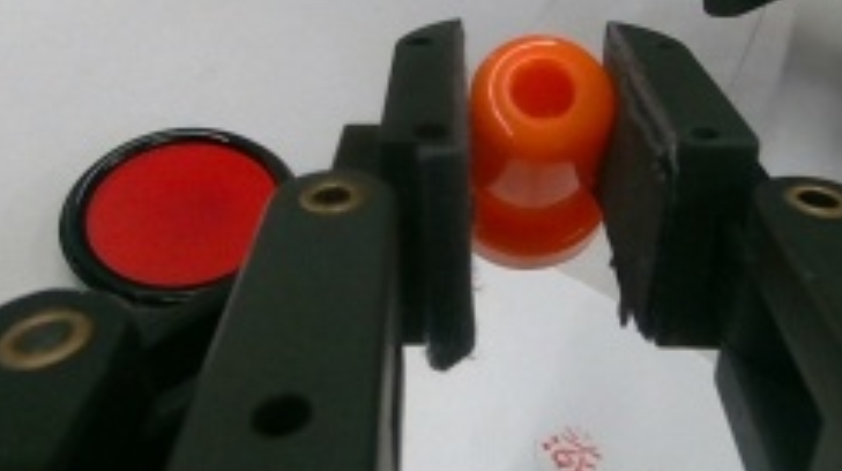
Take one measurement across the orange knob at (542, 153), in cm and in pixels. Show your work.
Physical size ≈ 3.2 cm
Edge pixels: (542, 36), (542, 264)
Size in pixels = 264 − 36 = 228 px
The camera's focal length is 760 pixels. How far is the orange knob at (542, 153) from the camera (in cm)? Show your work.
Distance from the camera = focal length × physical size / size in pixels = 760 × 3.2 / 228 = 10.7 cm
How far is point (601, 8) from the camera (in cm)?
36.5
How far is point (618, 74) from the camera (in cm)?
10.1
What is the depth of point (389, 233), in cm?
6.9
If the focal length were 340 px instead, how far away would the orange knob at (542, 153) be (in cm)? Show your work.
Distance from the camera = focal length × physical size / size in pixels = 340 × 3.2 / 228 = 4.8 cm
